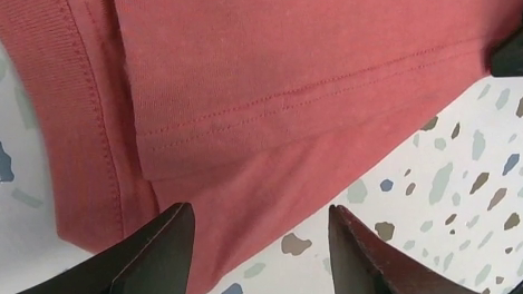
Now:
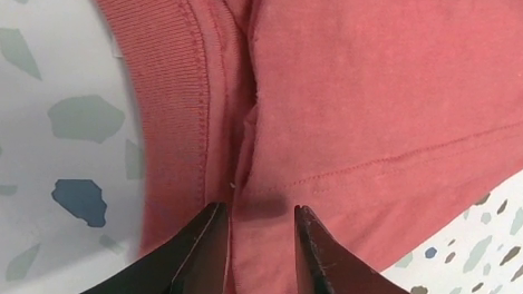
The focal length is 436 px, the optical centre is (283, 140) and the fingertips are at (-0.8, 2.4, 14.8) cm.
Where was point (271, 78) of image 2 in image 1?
[133, 13]
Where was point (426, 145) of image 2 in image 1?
[330, 75]
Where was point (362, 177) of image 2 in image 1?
[265, 113]
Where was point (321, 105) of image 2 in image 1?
[196, 38]
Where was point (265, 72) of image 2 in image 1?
[126, 7]
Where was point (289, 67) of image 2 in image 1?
[151, 1]
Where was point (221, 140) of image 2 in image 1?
[112, 92]
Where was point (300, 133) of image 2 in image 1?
[179, 68]
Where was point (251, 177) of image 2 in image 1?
[137, 118]
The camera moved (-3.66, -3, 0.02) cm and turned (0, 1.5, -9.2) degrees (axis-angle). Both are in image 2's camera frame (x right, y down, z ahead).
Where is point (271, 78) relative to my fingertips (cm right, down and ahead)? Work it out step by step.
Match in image 1: (133, 13)
Lens distortion: small
Without the rotation = (133, 13) rotated by (0, -1.5, 9.2) degrees = (143, -12)
Disparity in x = 143 - 271 = -128 px
Pixels from centre = 143 - 283 = -140 px
Depth = (focal length * move right - pixels from centre * move ahead) / disparity = (436 * (-3.66) - (-140) * 0.02) / (-128) = (-1595.76 - (-2.8)) / (-128) = -1592.96 / (-128) = 12.4 cm
Right of the camera = (x - centre x) * depth / focal length = (271 - 283) * 12.4 / 436 = -0.3 cm
Down from the camera = (y - centre y) * depth / focal length = (78 - 140) * 12.4 / 436 = -1.8 cm
Offset = (right, down, depth) - fingertips = (-0.3, -1.8, 12.4) - (-0.8, 2.4, 14.8) = (0.5, -4.2, -2.4) cm
Between the fingers? no
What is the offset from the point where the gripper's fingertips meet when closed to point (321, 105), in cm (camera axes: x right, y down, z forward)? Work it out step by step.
Match in image 1: (196, 38)
Lens distortion: small
Without the rotation = (196, 38) rotated by (0, -1.5, 9.2) degrees = (202, 24)
Disparity in x = 202 - 321 = -119 px
Pixels from centre = 202 - 283 = -81 px
Depth = (focal length * move right - pixels from centre * move ahead) / disparity = (436 * (-3.66) - (-81) * 0.02) / (-119) = (-1595.76 - (-1.62)) / (-119) = -1594.14 / (-119) = 13.4 cm
Right of the camera = (x - centre x) * depth / focal length = (321 - 283) * 13.4 / 436 = 1.2 cm
Down from the camera = (y - centre y) * depth / focal length = (105 - 140) * 13.4 / 436 = -1.1 cm
Offset = (right, down, depth) - fingertips = (1.2, -1.1, 13.4) - (-0.8, 2.4, 14.8) = (2.0, -3.5, -1.4) cm
Between the fingers? no
